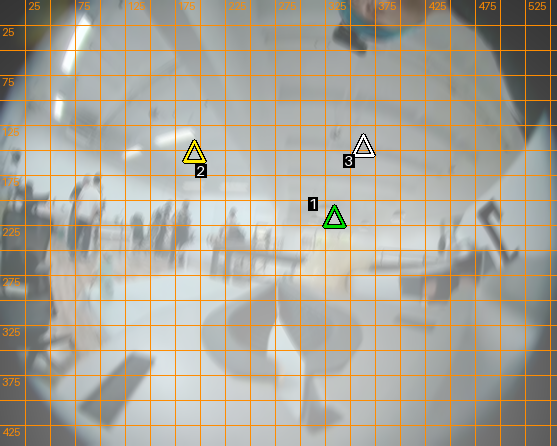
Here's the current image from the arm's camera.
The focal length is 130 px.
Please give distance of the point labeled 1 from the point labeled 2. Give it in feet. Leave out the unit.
20.9
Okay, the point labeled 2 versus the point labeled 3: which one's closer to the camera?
point labeled 3
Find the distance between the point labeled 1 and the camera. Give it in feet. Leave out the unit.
20.0
